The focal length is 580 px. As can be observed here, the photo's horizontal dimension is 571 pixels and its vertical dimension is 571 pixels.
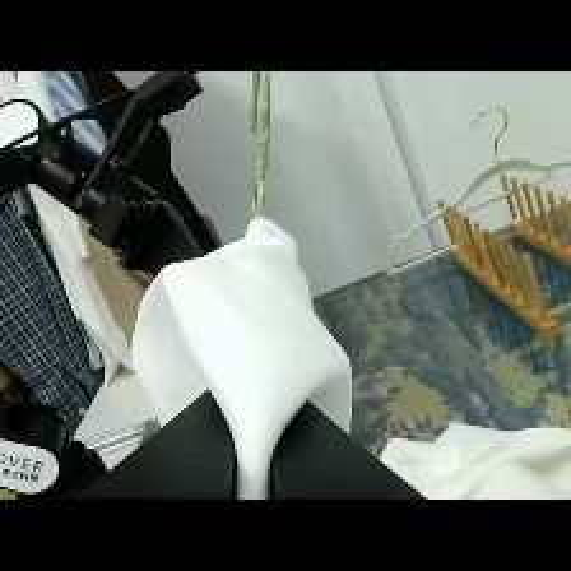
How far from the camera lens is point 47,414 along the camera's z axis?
681 mm

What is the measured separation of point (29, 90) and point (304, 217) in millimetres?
641

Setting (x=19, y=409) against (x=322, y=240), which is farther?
(x=322, y=240)

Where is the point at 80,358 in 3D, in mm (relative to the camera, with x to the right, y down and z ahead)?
(-413, 110, 1434)

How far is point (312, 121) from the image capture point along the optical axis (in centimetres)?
124.4

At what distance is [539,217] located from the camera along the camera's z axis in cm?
106.2

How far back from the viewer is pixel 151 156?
1.316 metres

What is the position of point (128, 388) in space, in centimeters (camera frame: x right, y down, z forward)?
(-26.6, 16.8, 129.6)

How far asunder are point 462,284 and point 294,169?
465 mm

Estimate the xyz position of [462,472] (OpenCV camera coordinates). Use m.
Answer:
(0.193, 0.144, 0.528)

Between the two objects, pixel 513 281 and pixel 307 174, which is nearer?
pixel 513 281

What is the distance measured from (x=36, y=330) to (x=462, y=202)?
991 mm

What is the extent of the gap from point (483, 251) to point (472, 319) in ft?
0.519

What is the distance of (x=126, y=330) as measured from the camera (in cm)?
142.3

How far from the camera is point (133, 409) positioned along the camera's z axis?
3.881 feet

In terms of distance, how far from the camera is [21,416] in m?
0.665

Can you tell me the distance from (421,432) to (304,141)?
2.517 feet

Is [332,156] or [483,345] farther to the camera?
[332,156]

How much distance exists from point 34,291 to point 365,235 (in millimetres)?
791

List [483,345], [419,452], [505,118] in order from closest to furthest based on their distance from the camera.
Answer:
[419,452] → [483,345] → [505,118]

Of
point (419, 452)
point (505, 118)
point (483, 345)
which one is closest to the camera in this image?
point (419, 452)

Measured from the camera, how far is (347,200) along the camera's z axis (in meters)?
1.298

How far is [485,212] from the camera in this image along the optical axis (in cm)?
117.2
